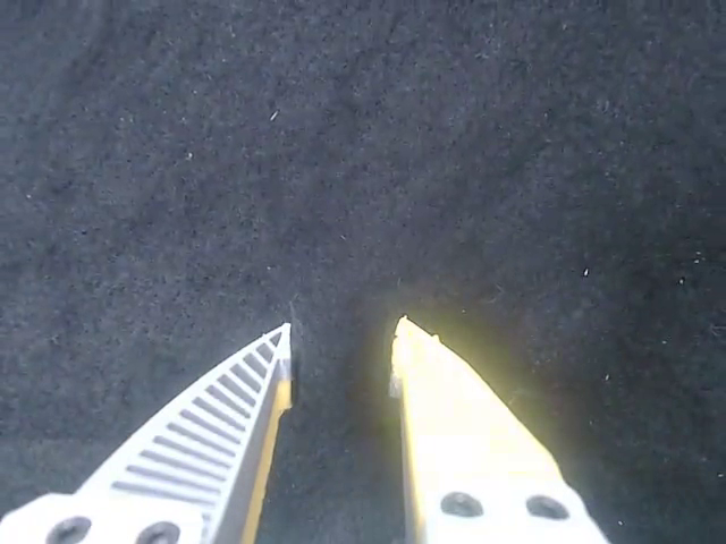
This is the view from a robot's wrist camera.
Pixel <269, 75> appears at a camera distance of 15.7 centimeters.
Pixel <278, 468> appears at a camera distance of 15.2 centimeters.
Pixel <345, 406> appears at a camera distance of 15.2 centimeters.
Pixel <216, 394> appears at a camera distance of 10.5 centimeters.
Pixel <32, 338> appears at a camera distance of 15.7 centimeters.
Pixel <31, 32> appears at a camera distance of 16.1 centimeters.
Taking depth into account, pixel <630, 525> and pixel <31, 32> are 23.2 centimeters apart.
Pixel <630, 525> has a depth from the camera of 14.8 centimeters.
